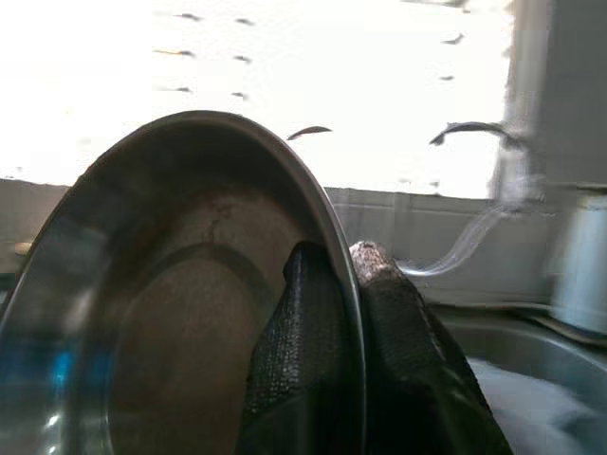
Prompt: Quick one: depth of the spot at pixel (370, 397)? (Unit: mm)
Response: Somewhere near 65 mm.

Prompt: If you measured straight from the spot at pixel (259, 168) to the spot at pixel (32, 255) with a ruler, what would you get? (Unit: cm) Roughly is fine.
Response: Approximately 11 cm.

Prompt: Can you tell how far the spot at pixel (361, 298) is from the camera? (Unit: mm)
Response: About 76 mm from the camera.

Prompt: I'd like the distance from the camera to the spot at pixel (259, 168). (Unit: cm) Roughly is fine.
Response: Depth: 12 cm.

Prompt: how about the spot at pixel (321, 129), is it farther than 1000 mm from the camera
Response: no

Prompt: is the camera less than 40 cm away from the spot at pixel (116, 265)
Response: yes

